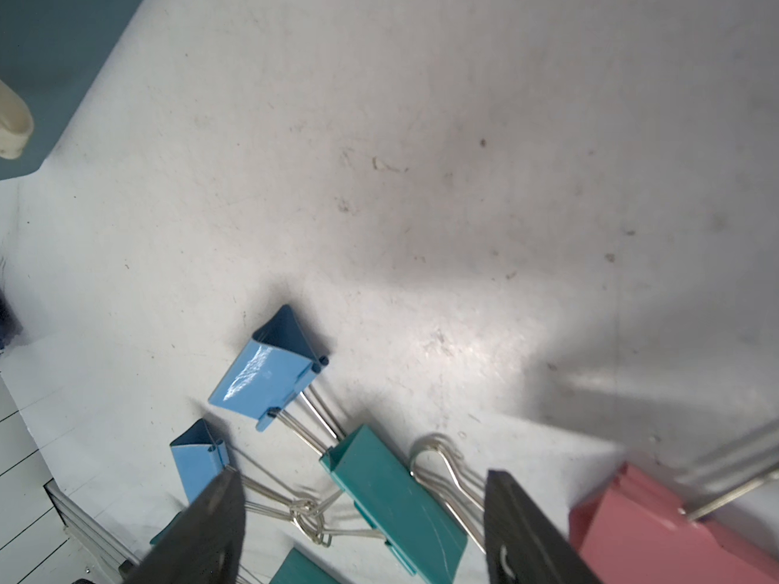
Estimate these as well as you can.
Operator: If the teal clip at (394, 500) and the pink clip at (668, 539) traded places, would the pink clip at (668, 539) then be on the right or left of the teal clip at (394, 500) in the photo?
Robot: left
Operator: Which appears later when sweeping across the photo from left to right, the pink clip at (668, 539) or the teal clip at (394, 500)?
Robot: the pink clip
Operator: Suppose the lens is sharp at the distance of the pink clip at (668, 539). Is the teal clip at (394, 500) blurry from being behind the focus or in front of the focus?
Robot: behind the focus
